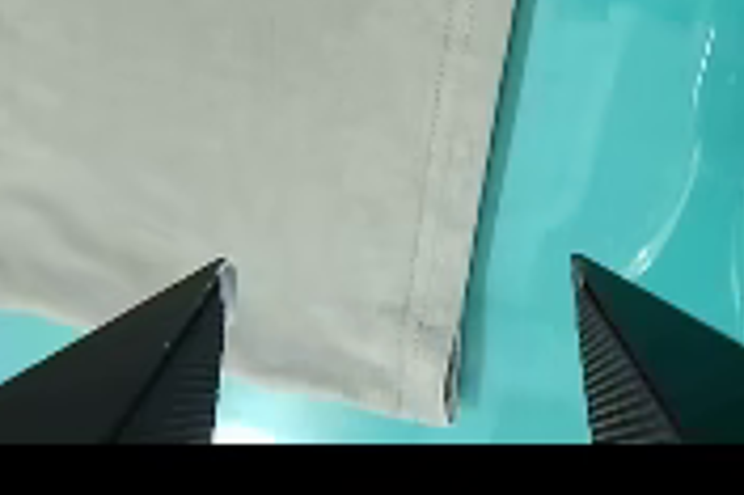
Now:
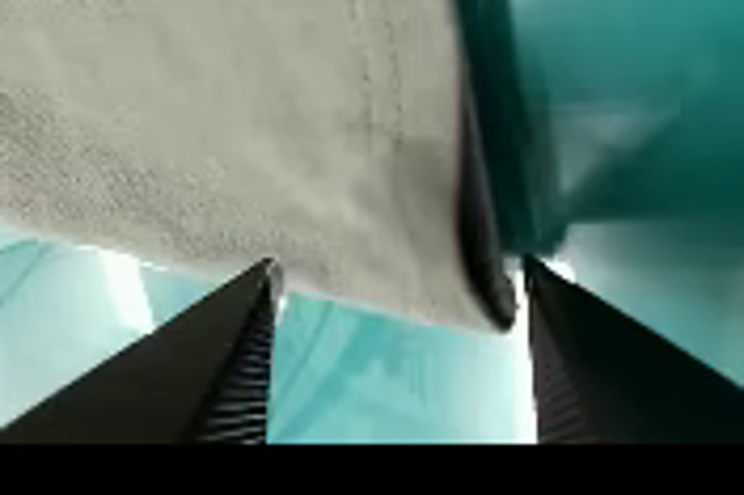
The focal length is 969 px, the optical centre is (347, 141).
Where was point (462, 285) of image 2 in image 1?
[447, 398]
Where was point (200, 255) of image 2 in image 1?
[266, 373]
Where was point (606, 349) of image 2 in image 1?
on the gripper
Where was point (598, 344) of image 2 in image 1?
on the gripper
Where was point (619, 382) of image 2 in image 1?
on the gripper
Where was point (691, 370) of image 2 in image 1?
on the gripper
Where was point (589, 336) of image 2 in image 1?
on the gripper
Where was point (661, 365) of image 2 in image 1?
on the gripper
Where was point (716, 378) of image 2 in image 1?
on the gripper
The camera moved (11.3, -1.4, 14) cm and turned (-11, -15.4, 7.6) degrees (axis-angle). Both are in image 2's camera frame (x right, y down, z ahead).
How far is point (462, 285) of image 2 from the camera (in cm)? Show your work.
In image 1: (447, 398)
Lens distortion: small
Without the rotation = (447, 398) rotated by (11, 15.4, -7.6) degrees = (740, 183)
Disparity in x = 740 - 462 = 278 px
Pixels from centre = 740 - 347 = 393 px
Depth = (focal length · move right - pixels from centre · move ahead) / disparity = (969 · 11.3 - 393 · 14) / 278 = (10949.7 - 5502) / 278 = 5447.7 / 278 = 19.6 cm
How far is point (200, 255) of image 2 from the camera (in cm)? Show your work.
In image 1: (266, 373)
Lens distortion: small
Without the rotation = (266, 373) rotated by (11, 15.4, -7.6) degrees = (546, 176)
Disparity in x = 546 - 200 = 346 px
Pixels from centre = 546 - 347 = 199 px
Depth = (focal length · move right - pixels from centre · move ahead) / disparity = (969 · 11.3 - 199 · 14) / 346 = (10949.7 - 2786) / 346 = 8163.7 / 346 = 23.6 cm
